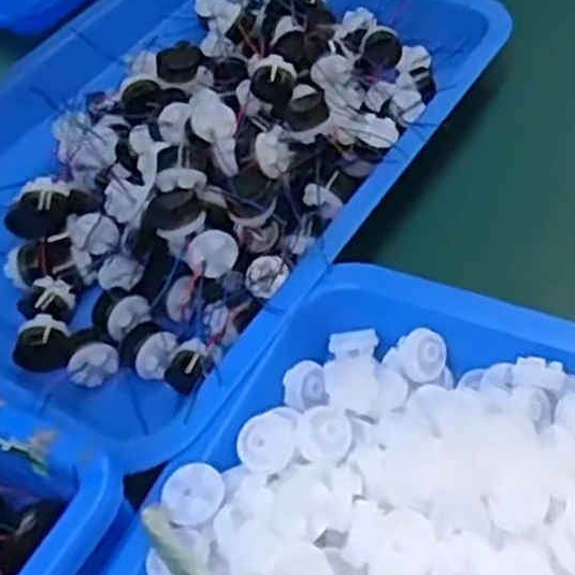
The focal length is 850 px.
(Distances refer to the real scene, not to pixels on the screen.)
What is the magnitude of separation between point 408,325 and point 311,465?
7.2 cm

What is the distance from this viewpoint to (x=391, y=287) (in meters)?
0.369

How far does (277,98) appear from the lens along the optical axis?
1.393 feet

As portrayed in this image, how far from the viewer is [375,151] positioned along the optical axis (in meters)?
0.417

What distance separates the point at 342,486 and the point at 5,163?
286 mm

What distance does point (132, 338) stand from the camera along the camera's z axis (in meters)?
0.403

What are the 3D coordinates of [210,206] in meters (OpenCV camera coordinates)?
(-0.034, -0.037, 0.392)

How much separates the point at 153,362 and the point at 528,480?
173mm

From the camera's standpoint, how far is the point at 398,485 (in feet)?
0.996

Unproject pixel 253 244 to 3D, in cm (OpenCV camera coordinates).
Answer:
(-1.5, -2.0, 39.5)

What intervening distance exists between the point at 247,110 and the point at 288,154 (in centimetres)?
4.1

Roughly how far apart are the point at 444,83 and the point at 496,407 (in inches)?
7.68

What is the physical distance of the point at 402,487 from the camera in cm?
30.2

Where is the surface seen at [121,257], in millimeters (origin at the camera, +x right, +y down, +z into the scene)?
(-75, -16, 419)

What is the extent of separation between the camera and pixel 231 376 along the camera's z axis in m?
0.361

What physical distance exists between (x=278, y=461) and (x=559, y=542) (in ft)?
0.345

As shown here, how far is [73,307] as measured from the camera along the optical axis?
42.8 centimetres

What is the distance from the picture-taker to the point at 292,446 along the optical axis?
336mm
